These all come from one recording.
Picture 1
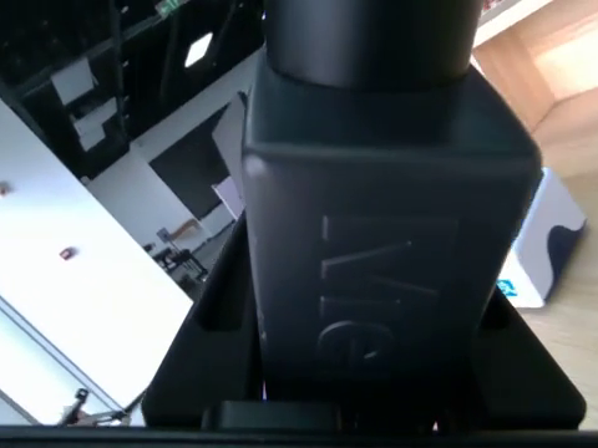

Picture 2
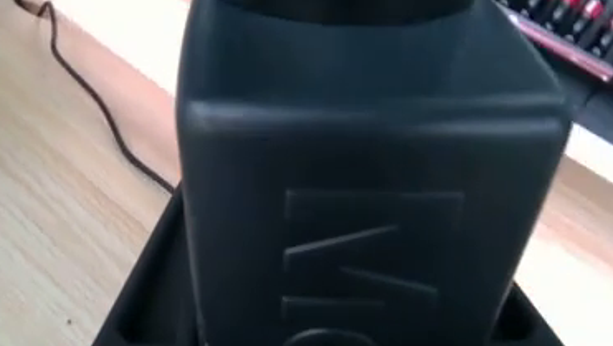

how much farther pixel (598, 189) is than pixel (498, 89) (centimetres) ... 38.0
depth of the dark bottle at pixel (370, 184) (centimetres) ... 5.4
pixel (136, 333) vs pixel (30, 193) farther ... pixel (30, 193)
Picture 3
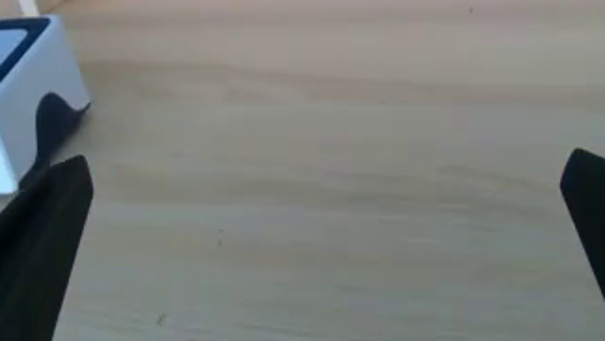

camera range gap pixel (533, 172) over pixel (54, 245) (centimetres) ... 21.5
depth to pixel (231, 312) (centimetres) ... 24.7
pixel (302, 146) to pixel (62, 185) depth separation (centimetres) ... 24.9
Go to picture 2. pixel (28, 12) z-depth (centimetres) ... 56.3
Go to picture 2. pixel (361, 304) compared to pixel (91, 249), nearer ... pixel (361, 304)
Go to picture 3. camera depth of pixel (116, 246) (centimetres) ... 29.2
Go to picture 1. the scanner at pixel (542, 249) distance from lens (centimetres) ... 32.5
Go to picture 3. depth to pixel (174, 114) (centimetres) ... 41.1
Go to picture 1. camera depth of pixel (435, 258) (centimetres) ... 5.7
